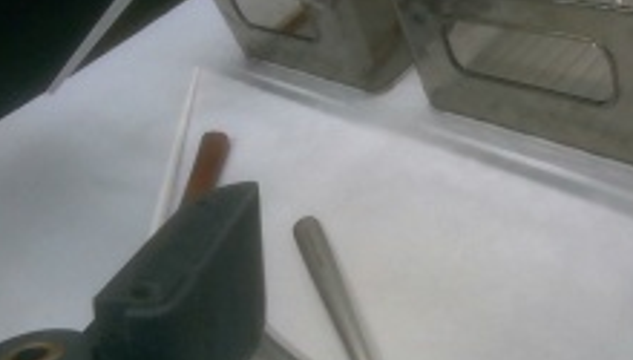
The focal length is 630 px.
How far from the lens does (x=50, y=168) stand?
449 mm

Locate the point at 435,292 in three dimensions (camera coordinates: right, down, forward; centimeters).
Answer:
(4.7, 4.4, 24.3)

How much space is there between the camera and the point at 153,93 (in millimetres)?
474

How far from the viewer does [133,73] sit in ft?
1.681

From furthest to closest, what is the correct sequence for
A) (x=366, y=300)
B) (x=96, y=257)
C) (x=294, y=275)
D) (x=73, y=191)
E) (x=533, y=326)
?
(x=73, y=191) → (x=96, y=257) → (x=294, y=275) → (x=366, y=300) → (x=533, y=326)

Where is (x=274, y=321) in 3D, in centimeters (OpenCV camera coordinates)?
(-1.7, 5.9, 26.7)

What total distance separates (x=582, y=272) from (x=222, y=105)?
0.269 m

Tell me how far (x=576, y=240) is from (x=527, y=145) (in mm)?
62

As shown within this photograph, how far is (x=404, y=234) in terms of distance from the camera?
10.71 inches

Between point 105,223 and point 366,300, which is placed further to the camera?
point 105,223

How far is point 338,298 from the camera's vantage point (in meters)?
0.258

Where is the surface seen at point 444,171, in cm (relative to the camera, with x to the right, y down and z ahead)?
(6.1, -0.4, 29.1)

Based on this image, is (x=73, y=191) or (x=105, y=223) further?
(x=73, y=191)

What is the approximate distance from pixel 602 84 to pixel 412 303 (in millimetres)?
144

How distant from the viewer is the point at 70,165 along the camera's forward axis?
1.443ft

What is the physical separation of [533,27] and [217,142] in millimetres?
212

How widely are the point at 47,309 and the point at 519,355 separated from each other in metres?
0.240

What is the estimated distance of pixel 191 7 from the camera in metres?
0.571

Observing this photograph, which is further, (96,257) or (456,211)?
(96,257)

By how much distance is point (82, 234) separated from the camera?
37.3 centimetres

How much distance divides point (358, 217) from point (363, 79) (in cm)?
10.1

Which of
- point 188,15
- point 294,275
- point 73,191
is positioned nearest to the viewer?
point 294,275

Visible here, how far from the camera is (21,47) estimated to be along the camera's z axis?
46.18 inches
